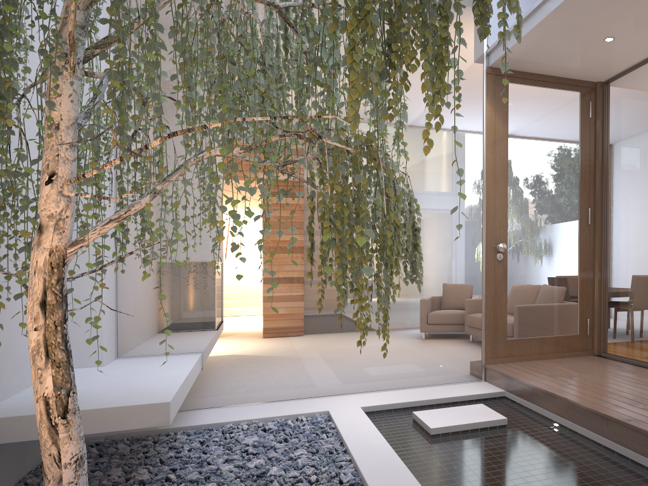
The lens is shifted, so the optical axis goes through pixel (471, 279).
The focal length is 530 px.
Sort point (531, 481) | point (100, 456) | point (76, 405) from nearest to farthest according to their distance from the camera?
1. point (76, 405)
2. point (531, 481)
3. point (100, 456)

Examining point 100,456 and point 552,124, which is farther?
point 552,124

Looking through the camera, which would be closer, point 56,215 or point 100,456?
point 56,215

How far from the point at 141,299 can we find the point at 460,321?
225cm

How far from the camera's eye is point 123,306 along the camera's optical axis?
11.3ft

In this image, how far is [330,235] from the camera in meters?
1.51

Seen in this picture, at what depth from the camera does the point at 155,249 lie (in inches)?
138

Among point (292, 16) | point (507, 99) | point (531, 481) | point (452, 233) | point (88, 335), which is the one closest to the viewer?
point (507, 99)

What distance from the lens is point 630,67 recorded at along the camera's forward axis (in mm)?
4426

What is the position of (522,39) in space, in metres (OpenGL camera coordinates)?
(0.32, 1.74, -3.87)

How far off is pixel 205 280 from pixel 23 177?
1.76 meters

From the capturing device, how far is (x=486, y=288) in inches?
174

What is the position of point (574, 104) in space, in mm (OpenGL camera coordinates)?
(867, 1545, -4717)

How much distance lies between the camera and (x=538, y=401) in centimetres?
360

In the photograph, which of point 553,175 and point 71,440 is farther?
point 553,175

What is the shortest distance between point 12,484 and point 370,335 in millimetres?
2151

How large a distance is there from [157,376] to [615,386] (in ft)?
8.99

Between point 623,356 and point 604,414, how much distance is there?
1730 mm

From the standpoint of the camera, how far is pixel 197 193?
3595 millimetres

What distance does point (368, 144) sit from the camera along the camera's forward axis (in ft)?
5.24

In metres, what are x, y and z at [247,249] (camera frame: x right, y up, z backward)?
(-1.59, 0.21, -3.72)

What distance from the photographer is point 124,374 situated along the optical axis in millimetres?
2912

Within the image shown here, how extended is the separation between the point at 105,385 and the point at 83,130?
127 centimetres
